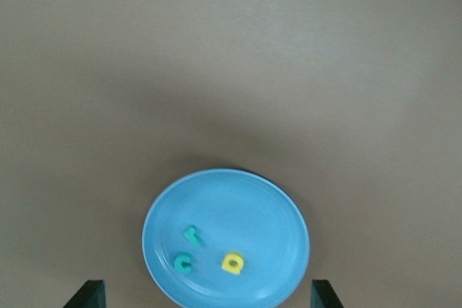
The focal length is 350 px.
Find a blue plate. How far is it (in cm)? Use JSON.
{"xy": [213, 214], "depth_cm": 42.3}
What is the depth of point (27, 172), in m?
0.427
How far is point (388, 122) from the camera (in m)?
0.389
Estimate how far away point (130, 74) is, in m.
0.390
